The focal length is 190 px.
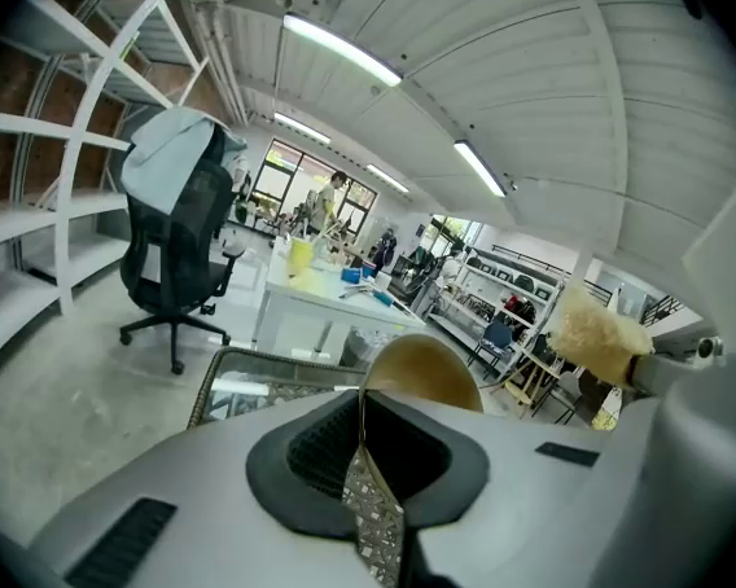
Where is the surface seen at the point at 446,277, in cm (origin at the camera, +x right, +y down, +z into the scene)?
(133.0, -27.5, 319.0)

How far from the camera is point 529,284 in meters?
2.75

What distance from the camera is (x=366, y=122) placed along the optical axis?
272.5cm

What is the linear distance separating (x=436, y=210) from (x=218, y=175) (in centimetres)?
518.9

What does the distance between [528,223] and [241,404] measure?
15.704 ft

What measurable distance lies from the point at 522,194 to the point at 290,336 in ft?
12.91

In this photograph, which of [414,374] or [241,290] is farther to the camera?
[241,290]

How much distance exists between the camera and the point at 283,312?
1.707 ft

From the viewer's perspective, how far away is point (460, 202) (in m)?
4.06

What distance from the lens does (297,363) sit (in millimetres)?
414

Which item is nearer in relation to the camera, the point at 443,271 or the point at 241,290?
the point at 241,290

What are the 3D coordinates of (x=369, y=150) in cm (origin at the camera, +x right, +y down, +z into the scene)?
(6.1, -287.3, 339.5)

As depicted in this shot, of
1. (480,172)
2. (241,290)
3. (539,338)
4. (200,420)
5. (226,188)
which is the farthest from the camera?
(539,338)

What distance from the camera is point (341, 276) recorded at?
0.81 m

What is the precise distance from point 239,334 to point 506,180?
4037 millimetres

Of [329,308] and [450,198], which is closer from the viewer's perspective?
[329,308]

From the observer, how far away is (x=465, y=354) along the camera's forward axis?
312.2cm

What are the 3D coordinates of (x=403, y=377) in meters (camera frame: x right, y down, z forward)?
(0.028, 0.066, 0.145)

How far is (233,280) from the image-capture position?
1952 mm

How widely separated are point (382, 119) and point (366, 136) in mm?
822

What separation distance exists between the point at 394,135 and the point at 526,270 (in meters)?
3.21

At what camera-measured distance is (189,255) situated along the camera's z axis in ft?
2.12

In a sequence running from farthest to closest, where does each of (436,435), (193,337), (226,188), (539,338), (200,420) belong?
(539,338) → (193,337) → (226,188) → (200,420) → (436,435)
